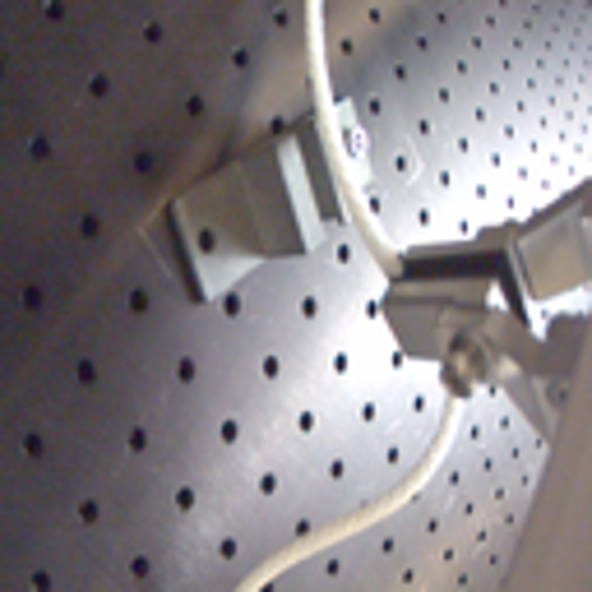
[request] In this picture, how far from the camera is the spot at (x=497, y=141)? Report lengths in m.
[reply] about 0.274m
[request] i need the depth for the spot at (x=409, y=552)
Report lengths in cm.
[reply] about 23.3cm
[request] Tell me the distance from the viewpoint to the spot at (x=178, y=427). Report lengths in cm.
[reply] about 15.9cm
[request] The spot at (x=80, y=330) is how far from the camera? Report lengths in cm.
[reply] about 13.9cm
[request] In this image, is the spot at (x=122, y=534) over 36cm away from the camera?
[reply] no
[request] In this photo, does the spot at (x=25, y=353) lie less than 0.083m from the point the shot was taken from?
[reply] no
